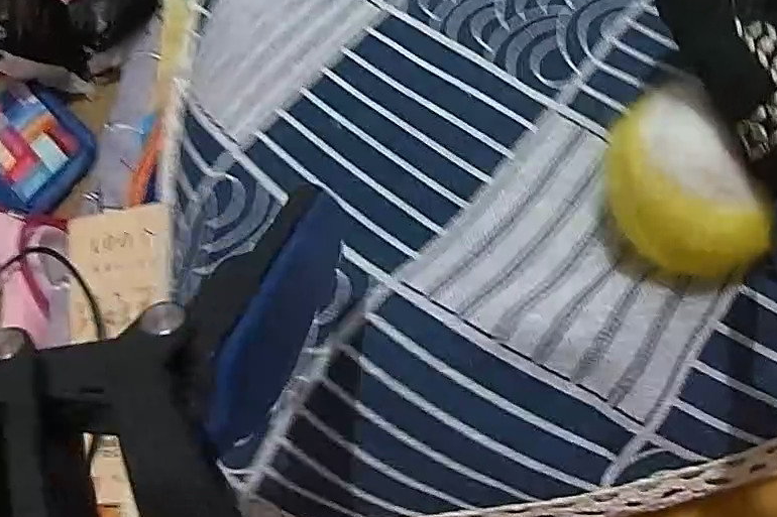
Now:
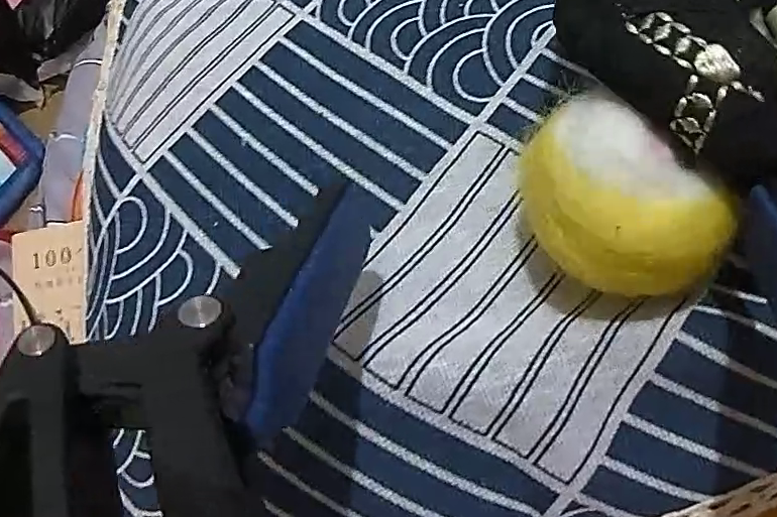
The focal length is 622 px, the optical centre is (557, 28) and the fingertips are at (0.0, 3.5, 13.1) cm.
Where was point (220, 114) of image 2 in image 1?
[312, 98]
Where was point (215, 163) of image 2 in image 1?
[309, 142]
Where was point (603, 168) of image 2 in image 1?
[670, 149]
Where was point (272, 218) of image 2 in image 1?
[368, 192]
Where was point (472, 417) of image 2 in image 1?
[560, 364]
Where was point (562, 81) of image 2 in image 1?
[634, 70]
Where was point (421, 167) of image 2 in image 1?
[506, 144]
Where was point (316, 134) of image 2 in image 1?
[406, 115]
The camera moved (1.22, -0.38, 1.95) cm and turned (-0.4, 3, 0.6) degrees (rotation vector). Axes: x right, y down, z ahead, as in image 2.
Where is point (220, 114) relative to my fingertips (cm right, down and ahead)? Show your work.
In image 1: (312, 98)
Lens distortion: too large to triangulate
Estimated depth ≈ 16.8 cm
Right of the camera ≈ -10.3 cm
Down from the camera ≈ 2.6 cm
From the fingertips = (right, down, depth) − fingertips = (-10.3, 2.6, 16.8) − (0.0, 3.5, 13.1) = (-10.3, -0.9, 3.7) cm
Would the fingertips close on that exact spot? no
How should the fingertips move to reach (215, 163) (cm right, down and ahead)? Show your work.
In image 1: (309, 142)
Lens distortion: too large to triangulate
Estimated depth ≈ 15.7 cm
Right of the camera ≈ -9.9 cm
Down from the camera ≈ 3.9 cm
From the fingertips = (right, down, depth) − fingertips = (-9.9, 3.9, 15.7) − (0.0, 3.5, 13.1) = (-9.9, 0.4, 2.6) cm
Would the fingertips close on that exact spot? no
